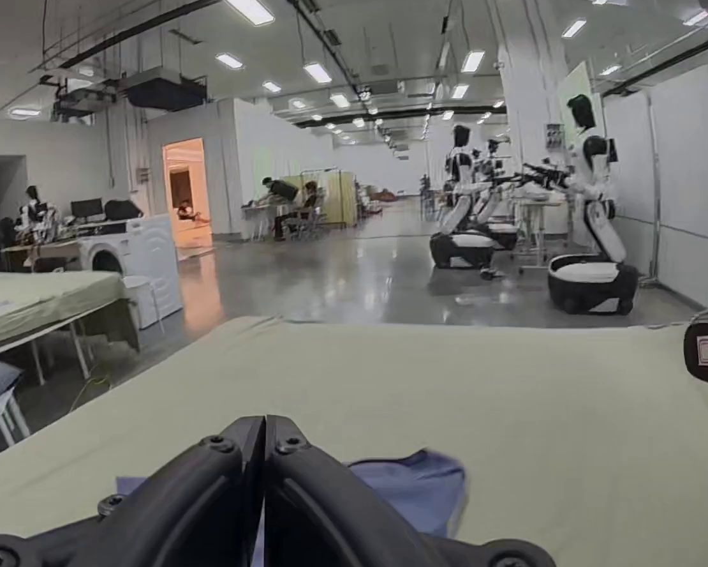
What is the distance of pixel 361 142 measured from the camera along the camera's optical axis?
8.049m

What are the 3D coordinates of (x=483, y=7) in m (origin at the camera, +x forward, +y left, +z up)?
(5.460, -2.852, 5.070)

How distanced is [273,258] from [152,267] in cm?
295.9

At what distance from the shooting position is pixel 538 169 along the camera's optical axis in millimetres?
2268

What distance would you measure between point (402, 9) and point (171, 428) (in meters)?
8.518

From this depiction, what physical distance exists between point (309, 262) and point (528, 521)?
4.642m

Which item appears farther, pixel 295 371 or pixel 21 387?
pixel 21 387

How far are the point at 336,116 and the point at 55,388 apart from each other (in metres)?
8.193

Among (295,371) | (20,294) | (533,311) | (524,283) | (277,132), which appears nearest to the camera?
(295,371)

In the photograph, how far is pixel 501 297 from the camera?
9.924ft

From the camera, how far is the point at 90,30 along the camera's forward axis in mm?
4436

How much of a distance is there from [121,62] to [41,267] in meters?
5.774

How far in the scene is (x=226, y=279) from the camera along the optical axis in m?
4.225

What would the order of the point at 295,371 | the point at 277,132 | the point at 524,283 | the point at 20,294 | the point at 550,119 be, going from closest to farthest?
1. the point at 295,371
2. the point at 20,294
3. the point at 524,283
4. the point at 550,119
5. the point at 277,132

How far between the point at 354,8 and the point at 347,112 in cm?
246.1

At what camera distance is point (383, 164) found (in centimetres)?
800.0

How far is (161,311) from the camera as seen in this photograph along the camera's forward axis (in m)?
2.573

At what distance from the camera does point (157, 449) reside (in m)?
0.555

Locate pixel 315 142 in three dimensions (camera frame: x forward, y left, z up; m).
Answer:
(8.962, 0.894, 3.655)

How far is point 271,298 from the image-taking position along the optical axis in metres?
3.367

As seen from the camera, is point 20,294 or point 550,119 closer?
point 20,294

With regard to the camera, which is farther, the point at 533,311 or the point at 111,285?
the point at 533,311

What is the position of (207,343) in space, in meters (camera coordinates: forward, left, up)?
(1.079, 0.459, -0.199)
